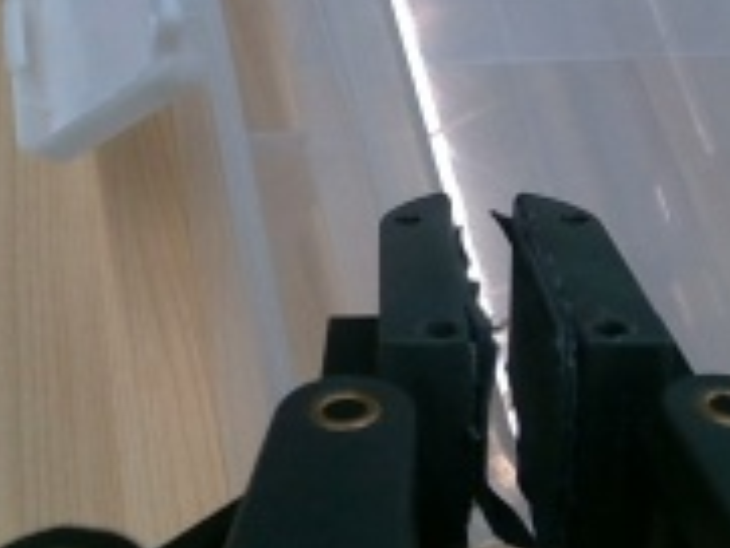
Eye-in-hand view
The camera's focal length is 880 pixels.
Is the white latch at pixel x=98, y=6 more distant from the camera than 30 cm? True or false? False
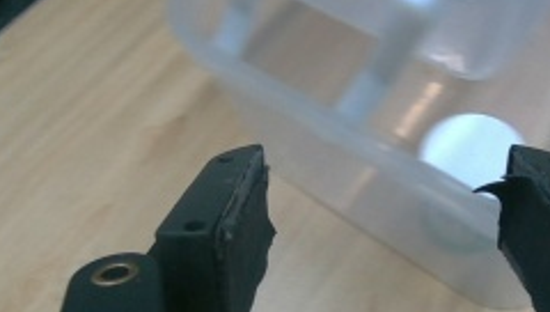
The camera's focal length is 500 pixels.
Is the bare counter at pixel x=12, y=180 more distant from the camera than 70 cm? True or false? False
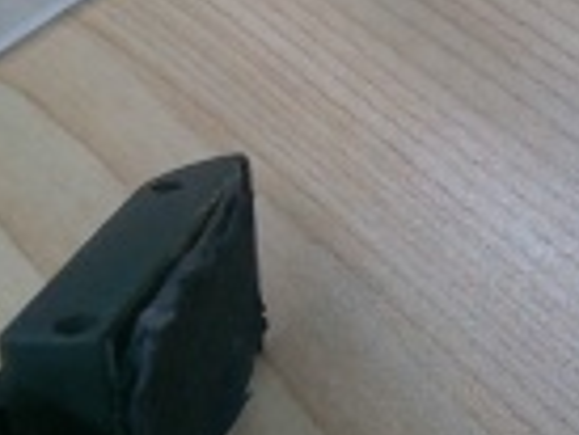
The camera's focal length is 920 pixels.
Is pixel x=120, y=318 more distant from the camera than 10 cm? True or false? False
